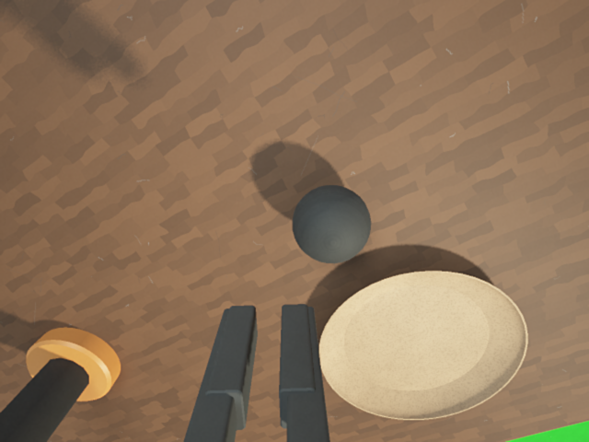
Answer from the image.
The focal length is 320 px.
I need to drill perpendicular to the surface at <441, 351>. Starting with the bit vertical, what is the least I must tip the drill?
0 deg.
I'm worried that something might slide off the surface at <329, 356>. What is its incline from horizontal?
33 deg.
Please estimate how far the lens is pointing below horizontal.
65 deg.
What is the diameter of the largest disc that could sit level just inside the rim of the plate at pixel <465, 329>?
18.0cm.
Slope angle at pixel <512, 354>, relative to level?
36 deg.
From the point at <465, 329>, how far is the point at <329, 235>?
18.6cm.
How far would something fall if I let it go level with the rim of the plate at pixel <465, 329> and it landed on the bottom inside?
1.5cm.
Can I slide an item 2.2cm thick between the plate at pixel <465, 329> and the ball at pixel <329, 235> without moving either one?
Yes.
